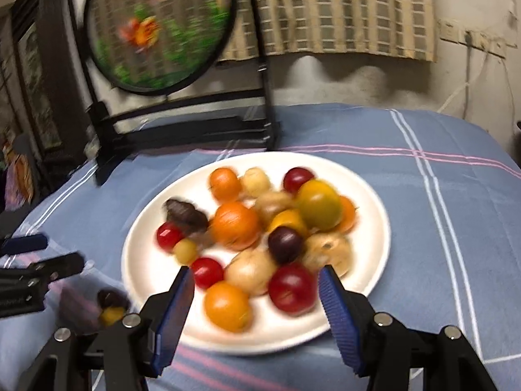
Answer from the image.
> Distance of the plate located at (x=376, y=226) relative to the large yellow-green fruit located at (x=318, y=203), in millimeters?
65 mm
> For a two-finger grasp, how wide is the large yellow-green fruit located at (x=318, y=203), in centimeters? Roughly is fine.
4 cm
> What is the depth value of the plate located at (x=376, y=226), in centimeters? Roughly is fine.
21 cm
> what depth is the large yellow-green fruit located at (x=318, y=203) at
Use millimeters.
192 mm
